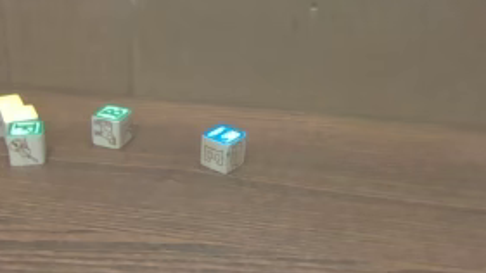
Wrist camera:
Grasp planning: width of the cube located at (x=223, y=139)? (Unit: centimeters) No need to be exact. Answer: It measures about 4 cm.
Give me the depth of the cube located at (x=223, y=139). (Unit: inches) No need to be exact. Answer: The camera is 19 in from the cube located at (x=223, y=139).
